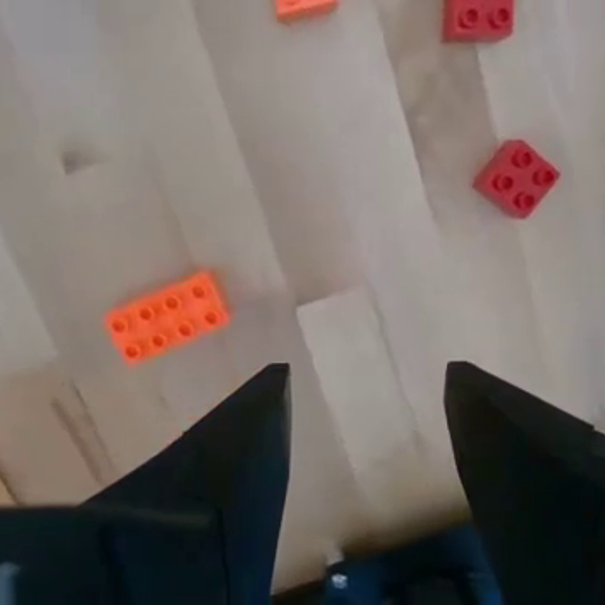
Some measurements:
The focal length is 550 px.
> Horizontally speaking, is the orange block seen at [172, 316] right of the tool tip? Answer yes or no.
No.
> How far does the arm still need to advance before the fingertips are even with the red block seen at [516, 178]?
8 inches.
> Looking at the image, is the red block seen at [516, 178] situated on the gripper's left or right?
Right.
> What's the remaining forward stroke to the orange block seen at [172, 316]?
7 inches.
